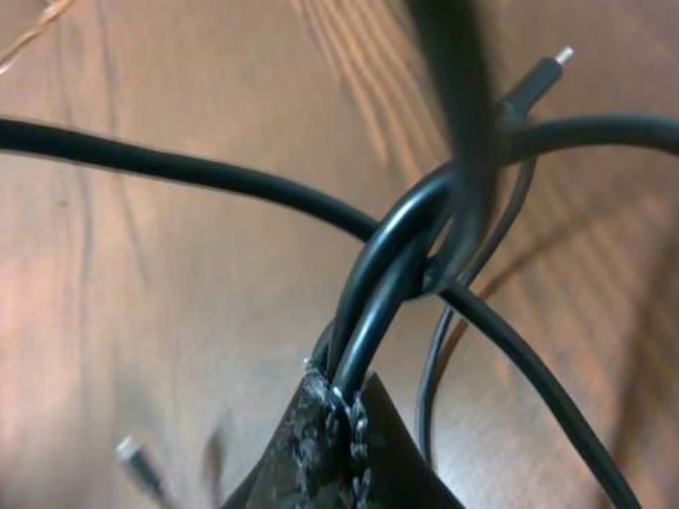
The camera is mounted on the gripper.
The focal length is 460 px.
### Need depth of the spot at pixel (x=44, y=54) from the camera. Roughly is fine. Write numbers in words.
Fifty-three centimetres.

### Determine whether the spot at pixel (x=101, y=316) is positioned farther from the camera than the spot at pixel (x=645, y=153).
Yep.

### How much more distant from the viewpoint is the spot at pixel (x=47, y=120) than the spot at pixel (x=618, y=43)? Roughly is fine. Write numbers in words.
Twenty-four centimetres.

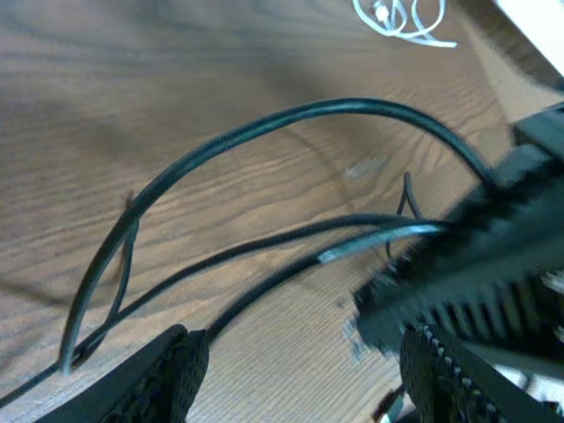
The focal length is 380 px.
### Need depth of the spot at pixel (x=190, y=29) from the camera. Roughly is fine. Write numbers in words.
Thirty-six centimetres.

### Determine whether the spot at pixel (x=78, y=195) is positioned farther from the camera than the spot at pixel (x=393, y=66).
Nope.

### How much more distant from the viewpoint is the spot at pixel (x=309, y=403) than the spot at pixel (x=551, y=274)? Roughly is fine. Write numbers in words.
Twenty-two centimetres.

